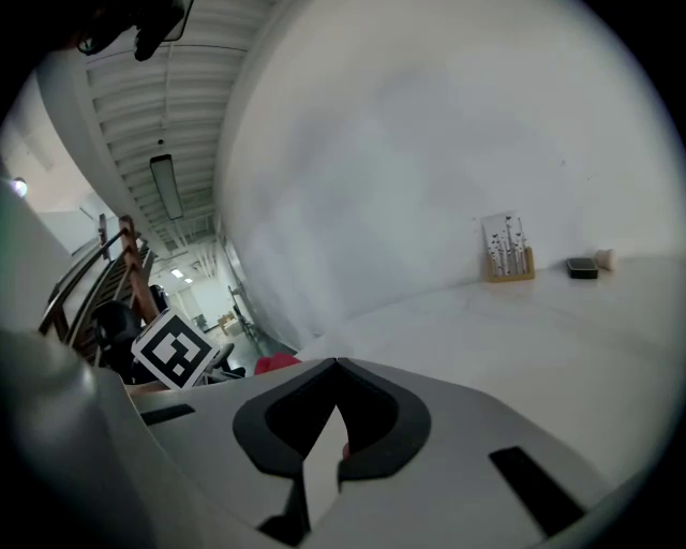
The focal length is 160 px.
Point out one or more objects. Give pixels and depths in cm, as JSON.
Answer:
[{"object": "cloth", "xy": [278, 364], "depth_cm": 22.1}]

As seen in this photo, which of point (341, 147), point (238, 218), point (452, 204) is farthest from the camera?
point (238, 218)

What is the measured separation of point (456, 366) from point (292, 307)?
3.825 ft

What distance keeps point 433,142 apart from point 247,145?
111.5 cm

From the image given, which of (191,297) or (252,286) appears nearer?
(252,286)

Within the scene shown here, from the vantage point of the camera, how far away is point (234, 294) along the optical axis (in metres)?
2.748

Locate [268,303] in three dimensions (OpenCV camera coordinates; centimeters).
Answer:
(-79.4, 29.0, 166.2)

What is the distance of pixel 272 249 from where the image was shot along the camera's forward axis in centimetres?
104.6

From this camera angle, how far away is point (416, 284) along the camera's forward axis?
45.9cm

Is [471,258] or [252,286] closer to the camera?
[471,258]

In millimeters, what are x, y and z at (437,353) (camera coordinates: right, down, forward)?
(144, 114, 209)

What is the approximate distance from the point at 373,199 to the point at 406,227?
5.07 inches

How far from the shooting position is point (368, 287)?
599mm

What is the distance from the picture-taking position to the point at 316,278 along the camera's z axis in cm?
81.0

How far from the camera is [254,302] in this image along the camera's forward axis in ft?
7.299

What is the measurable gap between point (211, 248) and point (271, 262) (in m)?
2.703

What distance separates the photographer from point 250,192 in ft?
3.214

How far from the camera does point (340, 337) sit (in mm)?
358
